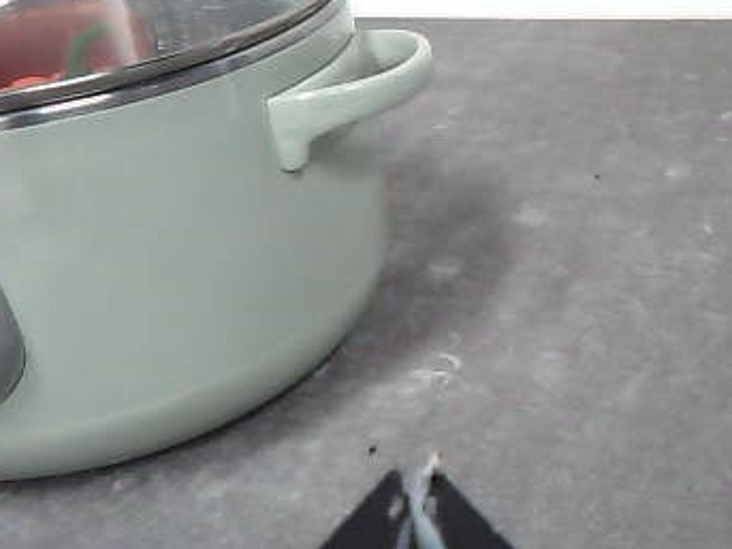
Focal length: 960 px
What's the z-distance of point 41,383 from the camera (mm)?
roughly 295 millimetres
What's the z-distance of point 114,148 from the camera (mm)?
roughly 275 millimetres
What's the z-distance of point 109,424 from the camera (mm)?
roughly 308 millimetres
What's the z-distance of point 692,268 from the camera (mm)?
roughly 418 millimetres
